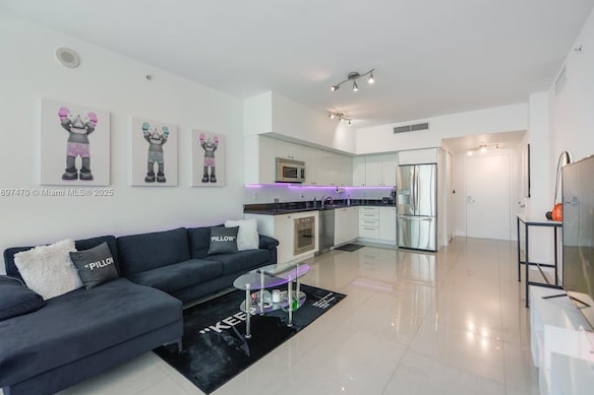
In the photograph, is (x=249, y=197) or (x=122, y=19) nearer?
(x=122, y=19)

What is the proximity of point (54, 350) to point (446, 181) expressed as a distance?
6483 millimetres

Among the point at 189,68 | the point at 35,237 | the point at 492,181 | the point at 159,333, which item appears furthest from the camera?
the point at 492,181

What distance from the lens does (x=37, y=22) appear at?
2.54 m

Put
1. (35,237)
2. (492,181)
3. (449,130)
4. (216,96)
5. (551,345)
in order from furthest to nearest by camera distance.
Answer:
(492,181)
(449,130)
(216,96)
(35,237)
(551,345)

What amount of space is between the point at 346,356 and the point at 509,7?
3130mm

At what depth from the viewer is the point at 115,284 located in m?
2.51

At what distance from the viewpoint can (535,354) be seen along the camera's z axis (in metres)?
1.86

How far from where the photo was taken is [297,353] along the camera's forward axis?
215 centimetres

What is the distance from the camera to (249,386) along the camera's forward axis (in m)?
1.82

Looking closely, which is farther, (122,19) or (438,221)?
(438,221)

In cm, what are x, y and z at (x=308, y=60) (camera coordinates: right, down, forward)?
(14, -159, 305)

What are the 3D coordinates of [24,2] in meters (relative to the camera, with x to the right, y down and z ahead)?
(-2.23, -1.61, 2.27)

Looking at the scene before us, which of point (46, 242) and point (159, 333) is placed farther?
point (46, 242)

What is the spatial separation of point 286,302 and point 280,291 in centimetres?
19

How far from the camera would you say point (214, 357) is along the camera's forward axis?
2115 mm

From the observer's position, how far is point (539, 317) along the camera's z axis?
63.4 inches

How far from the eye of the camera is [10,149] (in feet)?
8.07

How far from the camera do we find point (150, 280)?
265cm

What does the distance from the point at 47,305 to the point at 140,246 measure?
0.98 meters

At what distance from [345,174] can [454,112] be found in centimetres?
264

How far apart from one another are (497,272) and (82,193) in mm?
5507

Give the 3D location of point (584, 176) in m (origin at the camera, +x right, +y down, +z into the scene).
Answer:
(1.69, -0.13, 1.49)
